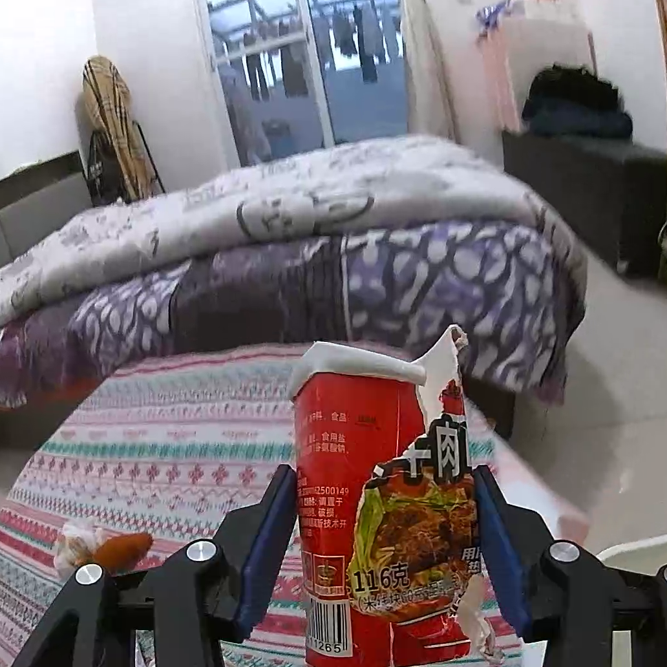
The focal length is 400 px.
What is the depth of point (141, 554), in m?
0.266
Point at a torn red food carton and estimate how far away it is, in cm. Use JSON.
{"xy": [387, 499], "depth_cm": 9.8}
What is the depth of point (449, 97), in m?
1.865
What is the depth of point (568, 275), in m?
0.518
